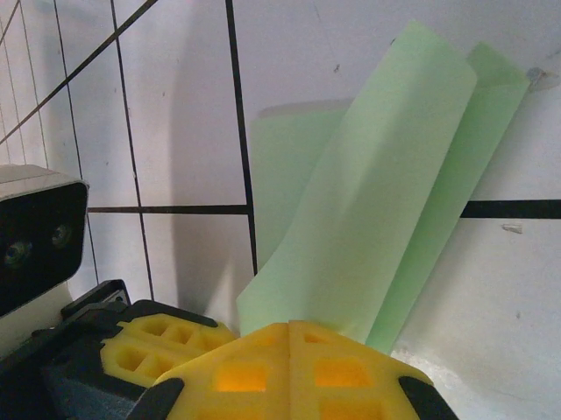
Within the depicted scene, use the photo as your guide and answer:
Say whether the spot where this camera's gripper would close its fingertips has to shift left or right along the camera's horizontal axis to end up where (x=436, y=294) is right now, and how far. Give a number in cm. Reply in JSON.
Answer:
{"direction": "right", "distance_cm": 3.8}

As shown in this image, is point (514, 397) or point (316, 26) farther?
point (316, 26)

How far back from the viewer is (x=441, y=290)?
0.087 metres

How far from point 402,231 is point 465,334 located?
0.029 metres

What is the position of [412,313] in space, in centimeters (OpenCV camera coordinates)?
(3.6, 2.7, 9.3)

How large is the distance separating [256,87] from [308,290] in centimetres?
7.3

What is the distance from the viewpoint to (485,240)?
78 millimetres

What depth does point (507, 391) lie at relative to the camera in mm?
80

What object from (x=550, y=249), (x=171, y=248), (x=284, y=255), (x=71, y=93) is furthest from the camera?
(x=71, y=93)

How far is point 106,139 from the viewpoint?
224mm

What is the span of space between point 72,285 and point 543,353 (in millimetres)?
374

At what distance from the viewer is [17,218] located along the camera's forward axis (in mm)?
110

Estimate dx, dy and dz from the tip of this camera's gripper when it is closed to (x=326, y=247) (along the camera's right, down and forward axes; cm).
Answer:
(1.2, -2.4, 1.0)

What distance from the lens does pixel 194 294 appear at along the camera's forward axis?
0.571 feet

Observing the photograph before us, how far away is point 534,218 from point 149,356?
12.4cm

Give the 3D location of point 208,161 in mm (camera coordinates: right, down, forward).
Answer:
(-31, -23, 149)

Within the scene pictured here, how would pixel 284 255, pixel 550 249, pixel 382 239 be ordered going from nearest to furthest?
1. pixel 550 249
2. pixel 382 239
3. pixel 284 255

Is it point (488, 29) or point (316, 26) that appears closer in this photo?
point (488, 29)

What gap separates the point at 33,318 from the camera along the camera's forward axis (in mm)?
140

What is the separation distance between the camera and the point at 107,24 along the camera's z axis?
0.200 m

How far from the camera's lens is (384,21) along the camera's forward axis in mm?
87

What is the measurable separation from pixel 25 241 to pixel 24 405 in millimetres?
53

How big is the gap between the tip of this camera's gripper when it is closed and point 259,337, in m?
0.015

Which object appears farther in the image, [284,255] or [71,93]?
[71,93]

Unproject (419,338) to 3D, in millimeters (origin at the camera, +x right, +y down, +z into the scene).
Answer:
(38, 34, 93)

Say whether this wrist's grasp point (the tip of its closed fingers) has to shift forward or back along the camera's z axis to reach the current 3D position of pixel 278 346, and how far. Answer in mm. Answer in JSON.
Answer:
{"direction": "back", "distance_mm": 18}

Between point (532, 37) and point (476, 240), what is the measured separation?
4.3cm
